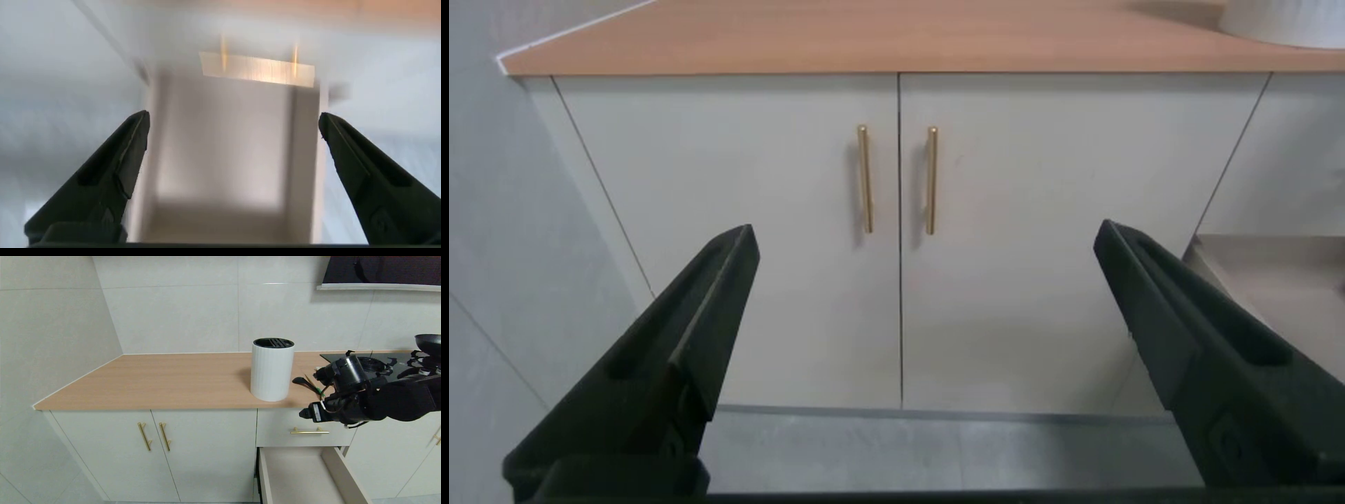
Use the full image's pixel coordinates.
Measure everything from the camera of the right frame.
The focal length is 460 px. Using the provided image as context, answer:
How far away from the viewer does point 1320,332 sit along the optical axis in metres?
0.652

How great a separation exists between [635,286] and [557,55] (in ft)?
1.041

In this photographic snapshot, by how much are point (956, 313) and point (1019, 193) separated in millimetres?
215

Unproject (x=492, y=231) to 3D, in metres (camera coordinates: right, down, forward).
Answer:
(-0.403, -0.024, 0.463)

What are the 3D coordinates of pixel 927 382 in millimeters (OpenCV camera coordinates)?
(57, 219, 797)

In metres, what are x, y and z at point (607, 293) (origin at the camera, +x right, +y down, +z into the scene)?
(-0.393, 0.051, 0.630)

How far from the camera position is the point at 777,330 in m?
0.718

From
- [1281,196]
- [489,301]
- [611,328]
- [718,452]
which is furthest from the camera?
[718,452]

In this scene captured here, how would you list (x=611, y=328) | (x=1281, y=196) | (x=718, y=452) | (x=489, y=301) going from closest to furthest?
(x=489, y=301)
(x=1281, y=196)
(x=611, y=328)
(x=718, y=452)

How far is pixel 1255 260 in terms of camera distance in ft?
2.307

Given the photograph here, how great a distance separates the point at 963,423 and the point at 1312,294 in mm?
631

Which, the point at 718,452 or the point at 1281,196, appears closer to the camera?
the point at 1281,196

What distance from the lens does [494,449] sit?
1.569ft

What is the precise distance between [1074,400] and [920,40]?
64.9 centimetres

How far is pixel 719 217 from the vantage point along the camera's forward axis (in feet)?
1.912

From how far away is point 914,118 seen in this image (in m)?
0.489

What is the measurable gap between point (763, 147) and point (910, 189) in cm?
17.3

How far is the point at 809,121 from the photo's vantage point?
49.5 centimetres

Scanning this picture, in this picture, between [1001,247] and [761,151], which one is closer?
[761,151]

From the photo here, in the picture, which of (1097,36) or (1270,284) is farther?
(1270,284)

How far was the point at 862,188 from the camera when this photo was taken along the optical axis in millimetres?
512

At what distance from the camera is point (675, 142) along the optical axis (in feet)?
1.700

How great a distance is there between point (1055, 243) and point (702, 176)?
0.441 m
